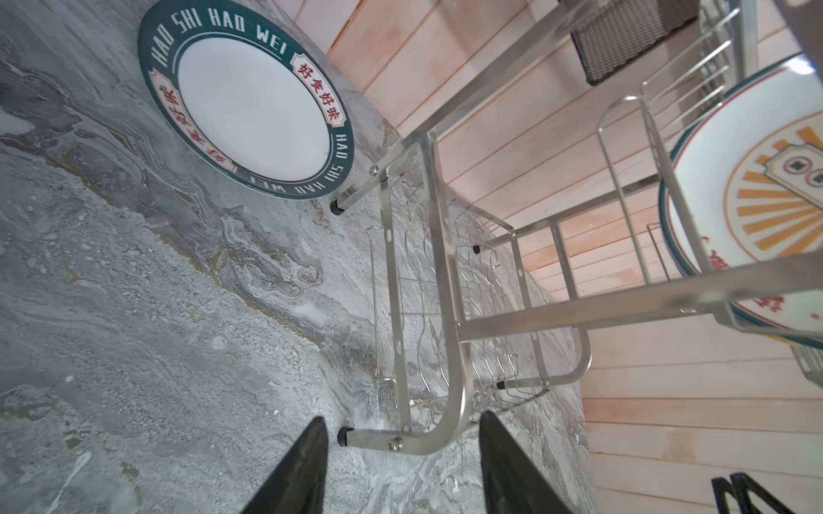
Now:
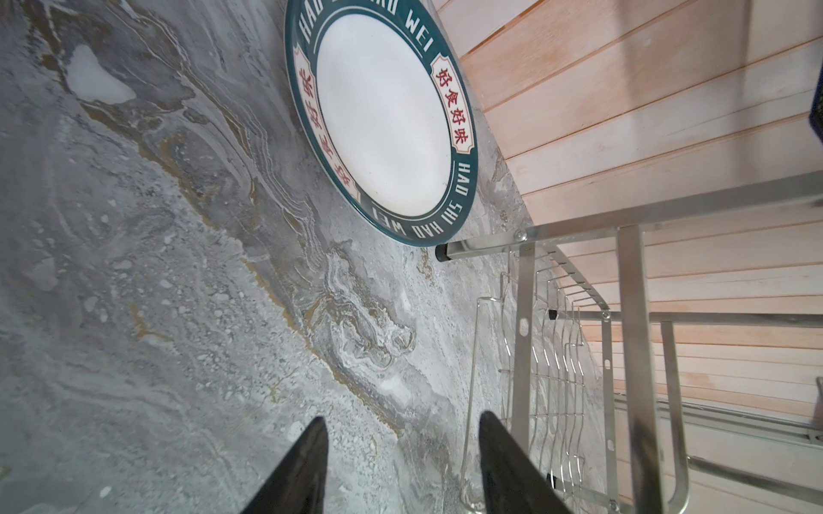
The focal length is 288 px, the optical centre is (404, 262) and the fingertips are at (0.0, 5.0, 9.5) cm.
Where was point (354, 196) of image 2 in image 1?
[229, 169]
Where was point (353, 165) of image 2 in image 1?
[227, 148]
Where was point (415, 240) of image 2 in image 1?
[295, 195]
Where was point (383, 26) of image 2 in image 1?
[236, 42]
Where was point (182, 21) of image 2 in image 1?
[59, 71]
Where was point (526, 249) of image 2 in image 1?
[383, 180]
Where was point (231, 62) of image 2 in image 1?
[106, 92]
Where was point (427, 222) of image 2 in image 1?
[310, 183]
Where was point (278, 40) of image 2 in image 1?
[140, 69]
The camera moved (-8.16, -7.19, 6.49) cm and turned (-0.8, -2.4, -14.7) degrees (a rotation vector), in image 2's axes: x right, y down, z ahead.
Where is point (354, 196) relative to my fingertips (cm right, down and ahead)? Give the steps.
Same point in image 1: (229, 169)
Lens distortion: small
Without the rotation = (229, 169) rotated by (0.8, 2.4, 14.7) degrees = (273, 127)
Shift in x = 273 − 354 = -81 px
Pixels from centre = 273 − 404 = -131 px
Depth = (focal length × move right − pixels from centre × move ahead) / shift = (288 × (-8.16) − (-131) × 6.49) / (-81) = (-2350.08 − (-850.19)) / (-81) = -1499.89 / (-81) = 18.5 cm
Right of the camera ≈ -3.2 cm
Down from the camera ≈ -4.0 cm
From the fingertips = (right, down, depth) − fingertips = (-3.2, -4.0, 18.5) − (0.0, 5.0, 9.5) = (-3.2, -9.0, 9.0) cm
If I closed now, would that point be between the fingertips? no
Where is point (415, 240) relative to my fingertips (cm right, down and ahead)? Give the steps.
Same point in image 1: (295, 195)
Lens distortion: small
Without the rotation = (295, 195) rotated by (0.8, 2.4, 14.7) degrees = (329, 168)
Shift in x = 329 − 415 = -86 px
Pixels from centre = 329 − 404 = -75 px
Depth = (focal length × move right − pixels from centre × move ahead) / shift = (288 × (-8.16) − (-75) × 6.49) / (-86) = (-2350.08 − (-486.75)) / (-86) = -1863.33 / (-86) = 21.7 cm
Right of the camera ≈ 0.8 cm
Down from the camera ≈ -1.5 cm
From the fingertips = (right, down, depth) − fingertips = (0.8, -1.5, 21.7) − (0.0, 5.0, 9.5) = (0.8, -6.5, 12.2) cm
If I closed now, would that point be between the fingertips? no
